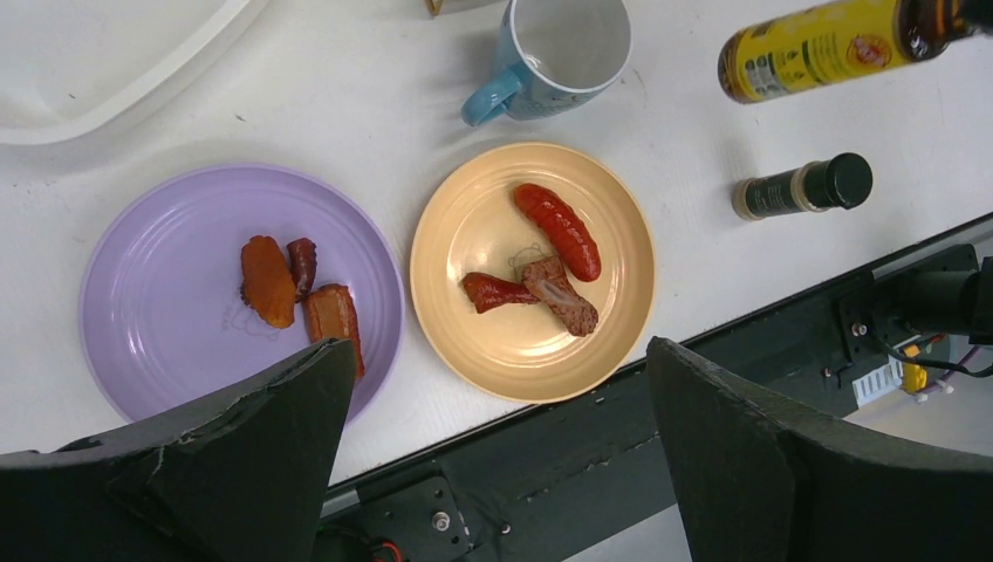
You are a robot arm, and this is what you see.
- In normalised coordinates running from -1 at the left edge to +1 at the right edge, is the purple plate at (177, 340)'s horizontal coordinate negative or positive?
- negative
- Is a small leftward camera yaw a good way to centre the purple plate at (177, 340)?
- yes
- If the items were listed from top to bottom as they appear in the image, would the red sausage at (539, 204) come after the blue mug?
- yes
